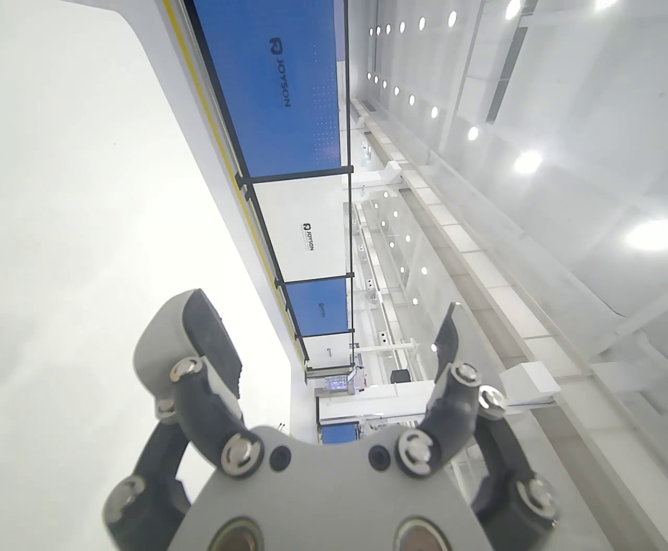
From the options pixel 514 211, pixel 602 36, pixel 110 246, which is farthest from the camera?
pixel 514 211

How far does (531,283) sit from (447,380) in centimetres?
456.5

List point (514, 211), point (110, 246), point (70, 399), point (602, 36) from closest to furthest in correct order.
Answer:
1. point (70, 399)
2. point (110, 246)
3. point (602, 36)
4. point (514, 211)

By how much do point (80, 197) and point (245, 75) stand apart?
168.4 cm

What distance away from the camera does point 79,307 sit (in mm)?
183

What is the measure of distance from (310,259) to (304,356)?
179.5cm

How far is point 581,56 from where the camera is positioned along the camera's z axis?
8.278 ft

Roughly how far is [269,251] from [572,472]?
4.253 metres

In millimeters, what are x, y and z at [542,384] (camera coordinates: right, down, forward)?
(2548, 1238, 2730)

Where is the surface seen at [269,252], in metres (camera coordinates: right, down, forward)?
(-0.535, -0.254, 2.184)

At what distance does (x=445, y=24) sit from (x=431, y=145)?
187.6cm

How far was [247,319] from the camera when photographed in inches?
21.89

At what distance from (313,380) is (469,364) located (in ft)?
13.715

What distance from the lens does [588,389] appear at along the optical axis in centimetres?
274.8

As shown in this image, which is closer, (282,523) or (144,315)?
(282,523)

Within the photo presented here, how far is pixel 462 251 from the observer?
13.689 feet

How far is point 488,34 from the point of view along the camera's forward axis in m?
3.464

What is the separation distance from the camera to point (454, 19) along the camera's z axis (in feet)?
12.903

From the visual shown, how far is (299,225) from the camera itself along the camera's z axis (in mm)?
1981

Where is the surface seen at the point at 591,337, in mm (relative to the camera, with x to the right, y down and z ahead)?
(3259, 714, 2845)

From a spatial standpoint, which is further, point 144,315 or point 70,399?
point 144,315

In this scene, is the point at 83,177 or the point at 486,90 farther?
the point at 486,90

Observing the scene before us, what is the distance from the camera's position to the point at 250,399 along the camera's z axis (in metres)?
0.558
